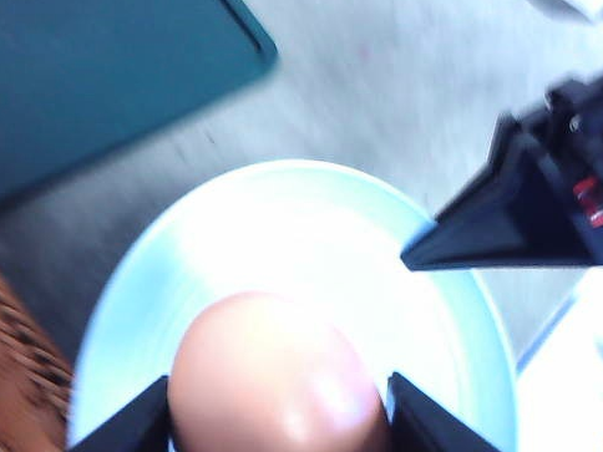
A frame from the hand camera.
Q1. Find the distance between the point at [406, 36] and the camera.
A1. 49.2 centimetres

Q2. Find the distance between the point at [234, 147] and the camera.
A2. 38.3 centimetres

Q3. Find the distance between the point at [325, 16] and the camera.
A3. 46.6 centimetres

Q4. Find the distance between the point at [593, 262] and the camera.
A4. 22.9 centimetres

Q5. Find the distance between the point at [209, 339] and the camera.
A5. 11.2 centimetres

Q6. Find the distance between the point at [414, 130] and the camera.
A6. 45.3 centimetres

